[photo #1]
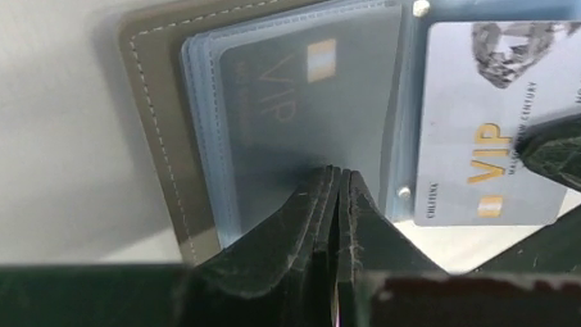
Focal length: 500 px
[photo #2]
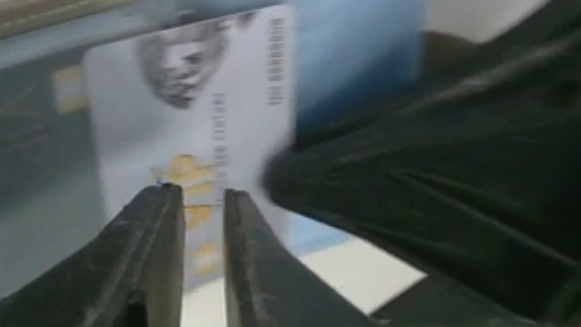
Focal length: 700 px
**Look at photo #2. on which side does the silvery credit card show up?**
left

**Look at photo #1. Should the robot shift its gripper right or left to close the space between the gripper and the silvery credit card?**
right

